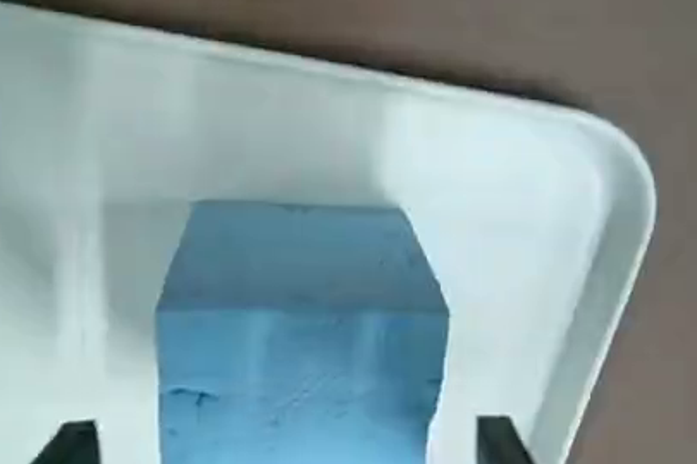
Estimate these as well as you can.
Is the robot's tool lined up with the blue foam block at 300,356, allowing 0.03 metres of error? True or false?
True.
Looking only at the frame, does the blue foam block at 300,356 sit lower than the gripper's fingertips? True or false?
False.
